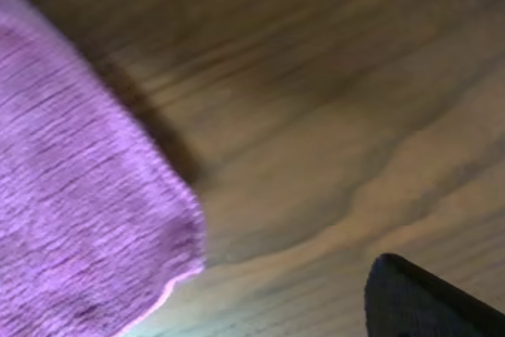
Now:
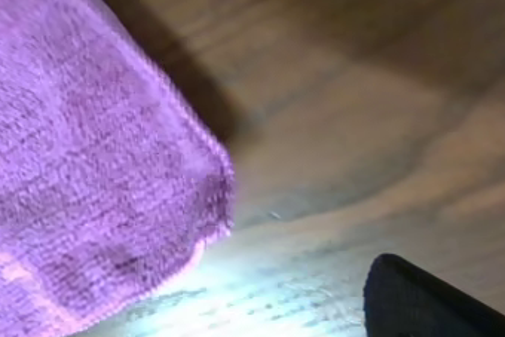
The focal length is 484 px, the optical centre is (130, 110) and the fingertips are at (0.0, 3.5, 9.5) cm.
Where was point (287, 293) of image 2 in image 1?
[238, 333]
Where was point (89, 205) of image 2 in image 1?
[50, 253]
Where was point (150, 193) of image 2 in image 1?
[112, 239]
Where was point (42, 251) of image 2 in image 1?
out of view
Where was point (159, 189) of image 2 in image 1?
[122, 235]
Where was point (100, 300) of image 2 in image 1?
out of view
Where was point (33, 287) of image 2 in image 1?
out of view
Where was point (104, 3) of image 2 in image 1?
[81, 56]
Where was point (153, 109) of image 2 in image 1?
[120, 156]
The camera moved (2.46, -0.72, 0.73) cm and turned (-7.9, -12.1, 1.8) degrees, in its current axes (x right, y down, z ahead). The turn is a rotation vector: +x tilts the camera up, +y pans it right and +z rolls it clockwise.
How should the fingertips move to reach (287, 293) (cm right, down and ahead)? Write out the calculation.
Match in image 1: (238, 333)
Lens distortion: small
Corrected for the turn = (238, 333) rotated by (7.9, 12.1, -1.8) degrees = (350, 264)
Disparity in x = 350 - 287 = 63 px
Pixels from centre = 350 - 130 = 220 px
Depth = (focal length × move right - pixels from centre × move ahead) / disparity = (484 × 2.46 - 220 × 0.73) / 63 = (1190.64 - 160.6) / 63 = 1030.04 / 63 = 16.3 cm
Right of the camera = (x - centre x) × depth / focal length = (287 - 130) × 16.3 / 484 = 5.3 cm
Down from the camera = (y - centre y) × depth / focal length = (293 - 110) × 16.3 / 484 = 6.2 cm
From the fingertips = (right, down, depth) - fingertips = (5.3, 6.2, 16.3) - (0.0, 3.5, 9.5) = (5.3, 2.7, 6.8) cm
Would closing now pinch that exact spot? no
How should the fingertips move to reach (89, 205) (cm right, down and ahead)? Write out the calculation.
Match in image 1: (50, 253)
Lens distortion: small
Corrected for the turn = (50, 253) rotated by (7.9, 12.1, -1.8) degrees = (157, 182)
Disparity in x = 157 - 89 = 68 px
Pixels from centre = 157 - 130 = 27 px
Depth = (focal length × move right - pixels from centre × move ahead) / disparity = (484 × 2.46 - 27 × 0.73) / 68 = (1190.64 - 19.71) / 68 = 1170.93 / 68 = 17.2 cm
Right of the camera = (x - centre x) × depth / focal length = (89 - 130) × 17.2 / 484 = -1.5 cm
Down from the camera = (y - centre y) × depth / focal length = (205 - 110) × 17.2 / 484 = 3.4 cm
From the fingertips = (right, down, depth) - fingertips = (-1.5, 3.4, 17.2) - (0.0, 3.5, 9.5) = (-1.5, -0.1, 7.7) cm
Would closing now pinch that exact spot? no
